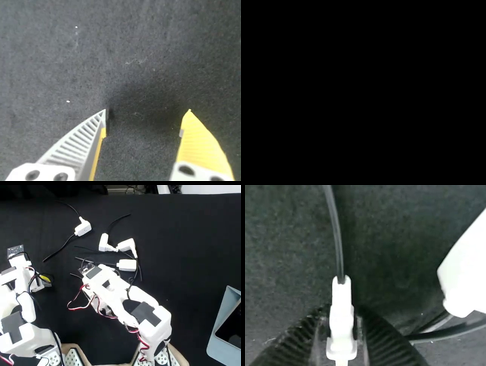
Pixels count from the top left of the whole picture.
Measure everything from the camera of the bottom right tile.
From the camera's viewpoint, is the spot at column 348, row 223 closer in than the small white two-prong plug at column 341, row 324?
Yes
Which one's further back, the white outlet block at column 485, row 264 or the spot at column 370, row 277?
The spot at column 370, row 277 lies farther out.
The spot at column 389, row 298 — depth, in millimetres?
Its depth is about 115 mm.
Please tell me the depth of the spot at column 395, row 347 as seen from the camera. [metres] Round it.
0.10 m.
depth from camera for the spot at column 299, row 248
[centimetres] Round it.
The spot at column 299, row 248 sits about 9 cm away.
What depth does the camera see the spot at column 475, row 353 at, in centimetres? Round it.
The camera is 15 cm from the spot at column 475, row 353.
